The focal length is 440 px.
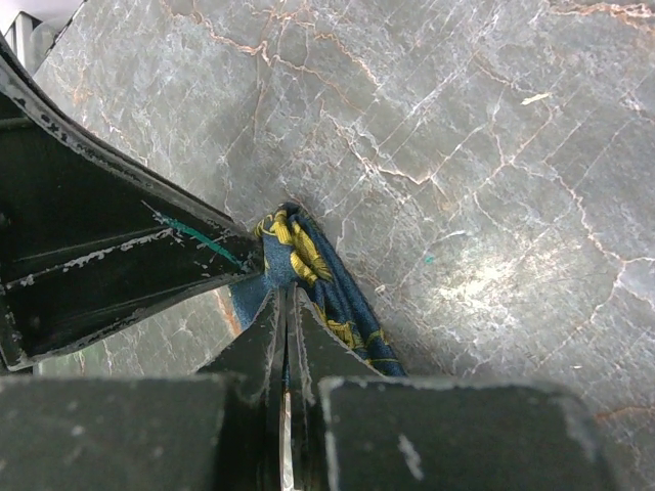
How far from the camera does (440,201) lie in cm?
14.2

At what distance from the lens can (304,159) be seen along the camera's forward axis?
0.17 m

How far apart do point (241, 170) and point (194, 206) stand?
0.06 metres

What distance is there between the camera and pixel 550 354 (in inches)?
4.72

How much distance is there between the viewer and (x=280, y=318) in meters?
0.11

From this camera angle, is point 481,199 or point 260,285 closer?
point 481,199

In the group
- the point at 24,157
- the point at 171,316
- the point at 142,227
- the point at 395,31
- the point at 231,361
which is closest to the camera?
the point at 231,361

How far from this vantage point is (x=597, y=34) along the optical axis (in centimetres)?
12.6

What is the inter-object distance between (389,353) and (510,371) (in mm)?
35

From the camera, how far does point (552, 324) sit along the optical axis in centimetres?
12.1

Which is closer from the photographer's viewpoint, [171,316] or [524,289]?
[524,289]

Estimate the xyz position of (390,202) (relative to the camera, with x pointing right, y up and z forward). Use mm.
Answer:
(21, 15, 152)

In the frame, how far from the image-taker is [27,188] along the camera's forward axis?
11.1 cm

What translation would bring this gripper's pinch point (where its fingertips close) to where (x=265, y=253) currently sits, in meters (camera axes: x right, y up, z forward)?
(-0.009, 0.015, 0.007)

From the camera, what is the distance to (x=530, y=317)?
0.406 feet

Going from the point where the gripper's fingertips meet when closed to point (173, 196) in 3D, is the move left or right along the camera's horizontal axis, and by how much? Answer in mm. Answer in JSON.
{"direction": "left", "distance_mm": 34}

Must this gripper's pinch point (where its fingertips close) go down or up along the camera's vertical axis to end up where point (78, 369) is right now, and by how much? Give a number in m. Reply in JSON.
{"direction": "down", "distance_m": 0.055}

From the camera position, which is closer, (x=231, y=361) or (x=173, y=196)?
(x=231, y=361)

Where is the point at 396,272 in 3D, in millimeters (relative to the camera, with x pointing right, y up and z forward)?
(22, -9, 146)

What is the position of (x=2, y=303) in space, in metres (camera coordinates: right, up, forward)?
(-0.084, -0.015, 0.107)

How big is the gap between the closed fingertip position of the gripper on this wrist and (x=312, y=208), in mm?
38

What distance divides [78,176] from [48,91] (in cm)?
27.1

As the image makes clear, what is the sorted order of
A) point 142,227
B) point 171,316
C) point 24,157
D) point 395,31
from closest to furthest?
point 24,157 → point 142,227 → point 395,31 → point 171,316

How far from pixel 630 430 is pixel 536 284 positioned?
0.04 m

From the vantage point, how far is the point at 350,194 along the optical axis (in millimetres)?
161

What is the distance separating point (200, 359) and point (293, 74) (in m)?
0.13

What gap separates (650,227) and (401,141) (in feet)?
0.24
